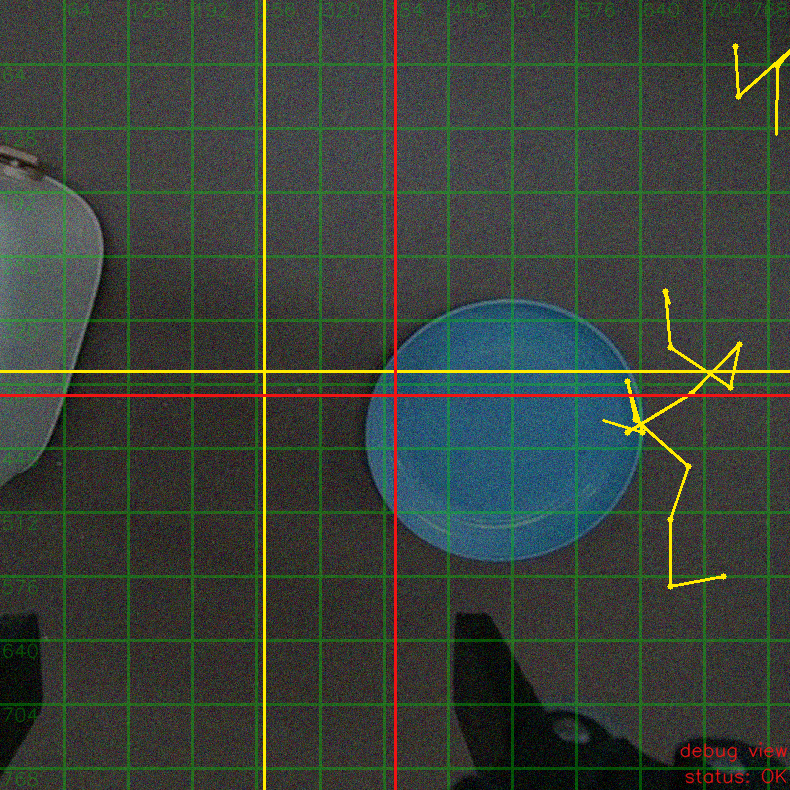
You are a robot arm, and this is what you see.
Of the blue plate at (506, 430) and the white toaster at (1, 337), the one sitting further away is the blue plate.
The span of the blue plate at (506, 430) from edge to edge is 20cm.
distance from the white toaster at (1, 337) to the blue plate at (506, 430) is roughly 36cm
